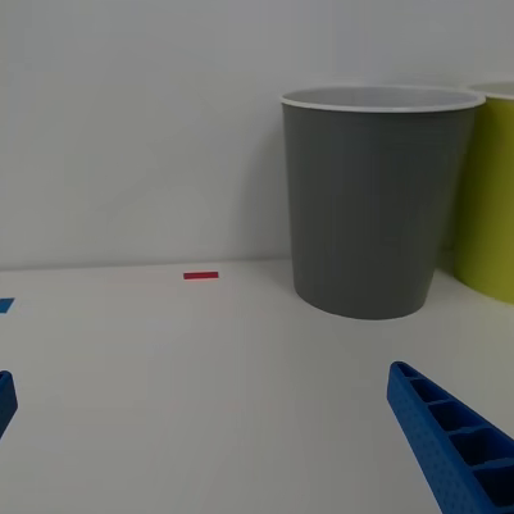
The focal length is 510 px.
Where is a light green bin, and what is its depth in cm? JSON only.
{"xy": [494, 191], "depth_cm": 53.8}
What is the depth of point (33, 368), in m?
0.463
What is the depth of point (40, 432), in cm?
38.4
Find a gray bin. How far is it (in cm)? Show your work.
Location: (376, 204)
Endpoints: (289, 202), (453, 202)
Size in the image = 453 - 289 = 164 px
Physical size ~ 16.5 cm
Depth = focal length * physical size / size in the image = 510 * 16.5 / 164 = 51.3 cm
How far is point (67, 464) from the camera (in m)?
0.357
